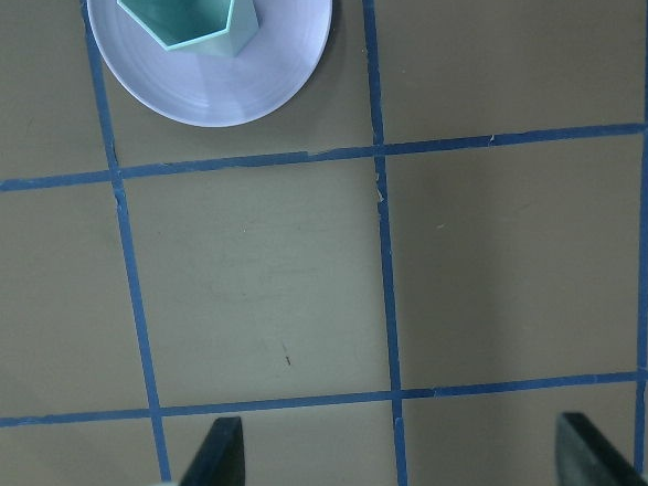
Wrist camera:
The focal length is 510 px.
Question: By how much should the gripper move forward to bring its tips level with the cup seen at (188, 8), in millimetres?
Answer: 298 millimetres from the fingertips.

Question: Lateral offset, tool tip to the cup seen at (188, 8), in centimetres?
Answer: About 15.7 centimetres left, I think.

